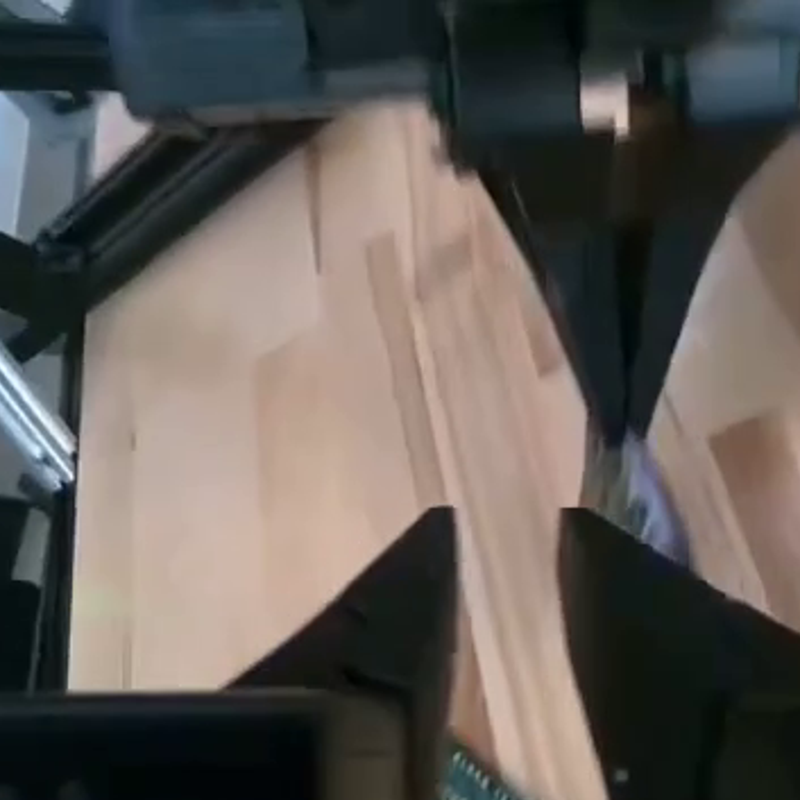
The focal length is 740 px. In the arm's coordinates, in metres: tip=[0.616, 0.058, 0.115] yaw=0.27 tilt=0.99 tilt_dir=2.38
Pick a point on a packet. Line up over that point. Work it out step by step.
Packet: pixel (628, 486)
Spot straight below the gripper: (747, 625)
Error right in the image ≈ -0.009 m
Error up in the image ≈ 0.027 m
Image right, in the arm's axes = (cos(yaw), sin(yaw)) = (cos(0.27), sin(0.27)) = (0.964, 0.267)
Image up, in the arm's axes = (-sin(yaw), cos(yaw)) = (-0.267, 0.964)
Move = error right × image right + error up × image up = -0.009 × (0.964, 0.267) + 0.027 × (-0.267, 0.964) = (-0.016, 0.024) m
Target = tip + move = (0.616, 0.058) + (-0.016, 0.024) = (0.600, 0.082) m
Length of the move = √((-0.016)² + 0.024²) = 0.029 m
Lined up before moving (within 0.02 m)? 0.029 ≥ 0.02, so no
